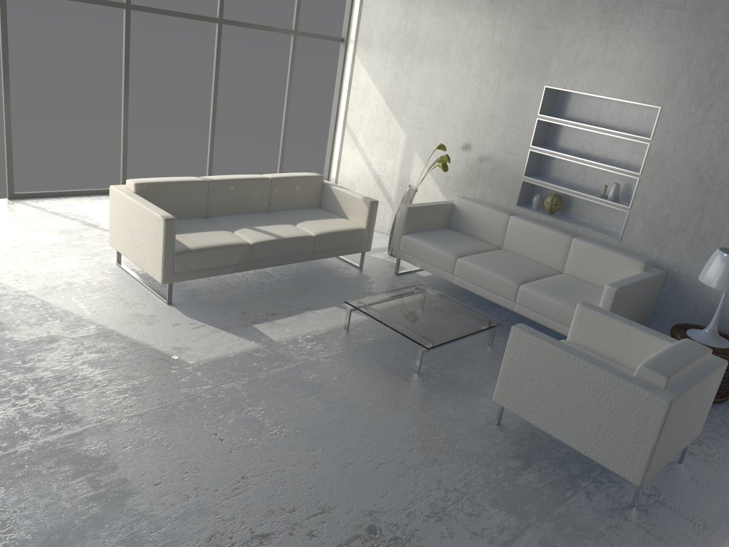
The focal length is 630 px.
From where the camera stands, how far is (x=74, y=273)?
4.34 m

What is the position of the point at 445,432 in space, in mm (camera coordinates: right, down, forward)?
(411, 810, 3214)

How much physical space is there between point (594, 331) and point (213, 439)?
6.95 ft

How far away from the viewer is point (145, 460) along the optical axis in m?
2.67

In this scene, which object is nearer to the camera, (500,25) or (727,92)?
(727,92)

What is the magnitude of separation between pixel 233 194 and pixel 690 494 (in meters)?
3.56

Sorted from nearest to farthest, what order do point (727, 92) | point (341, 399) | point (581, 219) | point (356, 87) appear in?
point (341, 399) < point (727, 92) < point (581, 219) < point (356, 87)

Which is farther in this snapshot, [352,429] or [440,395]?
[440,395]

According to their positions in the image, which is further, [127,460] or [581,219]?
[581,219]

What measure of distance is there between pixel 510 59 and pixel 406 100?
1.17 meters

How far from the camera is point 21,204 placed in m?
5.51

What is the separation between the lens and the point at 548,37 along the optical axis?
16.1ft

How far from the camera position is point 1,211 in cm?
527

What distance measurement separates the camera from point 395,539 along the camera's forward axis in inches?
97.1

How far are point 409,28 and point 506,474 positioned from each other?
4.34 m

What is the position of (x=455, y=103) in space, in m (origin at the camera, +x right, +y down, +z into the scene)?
(0.81, -1.51, 5.61)

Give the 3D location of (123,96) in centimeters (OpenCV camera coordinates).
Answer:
(-228, -167, 597)

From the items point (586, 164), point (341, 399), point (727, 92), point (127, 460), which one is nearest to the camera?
point (127, 460)

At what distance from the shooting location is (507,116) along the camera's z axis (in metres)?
5.26

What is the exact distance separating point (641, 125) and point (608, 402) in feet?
8.91

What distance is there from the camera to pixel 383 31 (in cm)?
610

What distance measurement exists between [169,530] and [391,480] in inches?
37.8

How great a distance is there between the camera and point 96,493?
8.04ft
